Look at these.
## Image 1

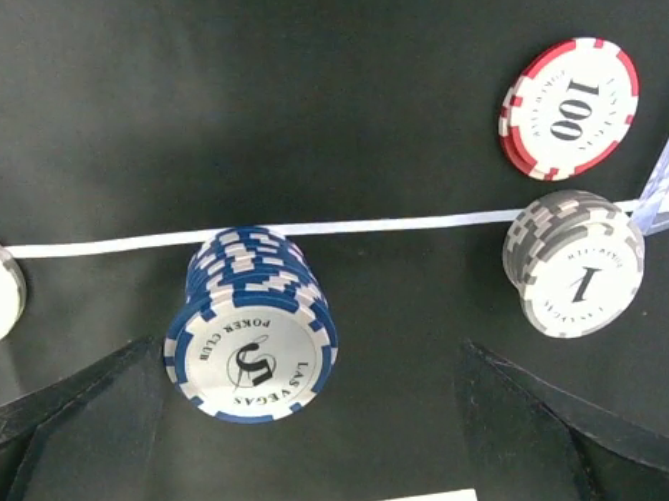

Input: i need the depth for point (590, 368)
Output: 8.9 inches.
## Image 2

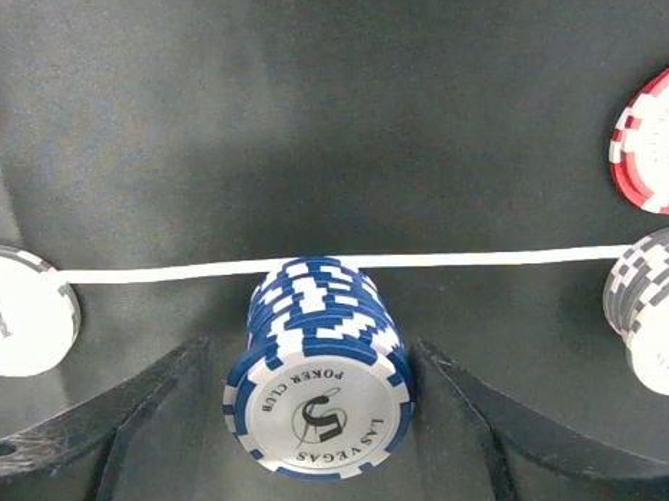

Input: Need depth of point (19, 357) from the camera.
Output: 6.2 inches.
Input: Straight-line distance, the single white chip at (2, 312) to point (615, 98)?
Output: Just about 6.8 inches.
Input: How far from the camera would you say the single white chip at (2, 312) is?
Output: The single white chip at (2, 312) sits about 6.0 inches away.
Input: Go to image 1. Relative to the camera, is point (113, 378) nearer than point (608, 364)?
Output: yes
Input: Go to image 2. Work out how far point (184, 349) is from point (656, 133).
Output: 5.0 inches or so.
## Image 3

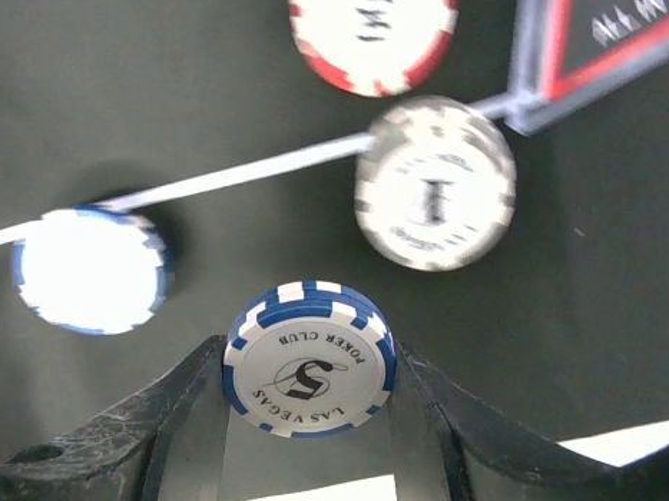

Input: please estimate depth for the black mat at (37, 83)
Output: I'd say 6.3 inches.
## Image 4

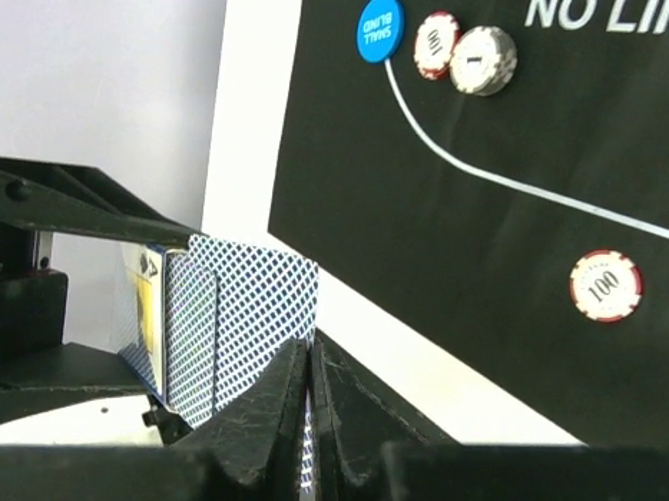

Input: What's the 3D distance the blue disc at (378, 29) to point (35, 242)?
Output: Close to 12.2 inches.
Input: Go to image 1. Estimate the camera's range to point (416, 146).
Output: It's 6.8 inches away.
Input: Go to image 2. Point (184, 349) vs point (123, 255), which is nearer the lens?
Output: That would be point (184, 349).
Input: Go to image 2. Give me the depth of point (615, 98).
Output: It's 5.7 inches away.
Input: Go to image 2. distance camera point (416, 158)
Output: Estimated at 5.8 inches.
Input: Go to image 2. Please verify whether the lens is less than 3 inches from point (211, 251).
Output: no
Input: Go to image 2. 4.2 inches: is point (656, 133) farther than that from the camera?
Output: yes
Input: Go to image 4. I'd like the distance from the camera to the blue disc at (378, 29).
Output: The camera is 17.9 inches from the blue disc at (378, 29).
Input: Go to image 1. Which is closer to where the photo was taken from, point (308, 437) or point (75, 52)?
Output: Point (75, 52) is closer to the camera.
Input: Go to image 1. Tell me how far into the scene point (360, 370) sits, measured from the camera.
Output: Around 8.1 inches.
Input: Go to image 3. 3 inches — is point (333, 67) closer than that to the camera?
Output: no
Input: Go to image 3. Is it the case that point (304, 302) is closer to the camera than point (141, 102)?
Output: yes
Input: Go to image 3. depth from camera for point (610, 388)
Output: 8.1 inches.
